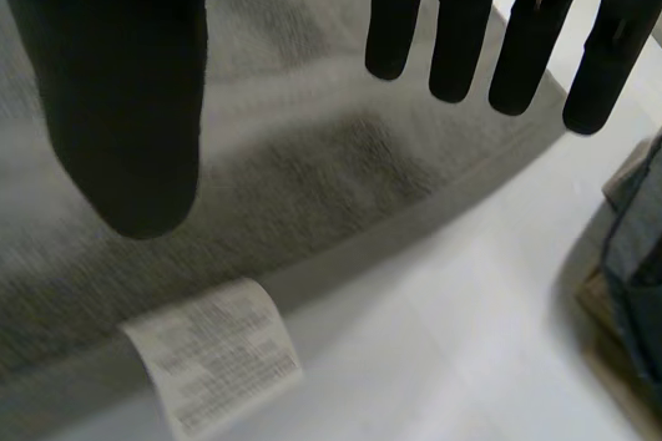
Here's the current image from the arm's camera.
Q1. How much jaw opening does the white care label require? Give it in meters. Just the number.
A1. 0.05

